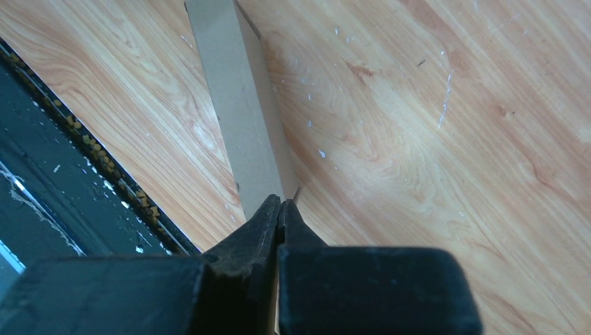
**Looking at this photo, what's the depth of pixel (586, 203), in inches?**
About 9.0 inches.

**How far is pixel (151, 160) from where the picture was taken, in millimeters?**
About 259 millimeters.

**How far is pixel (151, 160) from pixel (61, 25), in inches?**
About 5.5 inches.

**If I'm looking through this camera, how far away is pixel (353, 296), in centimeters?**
About 3.1 centimeters.

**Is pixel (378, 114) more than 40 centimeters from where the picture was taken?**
No.

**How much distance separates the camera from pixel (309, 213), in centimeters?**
About 25.0 centimeters.

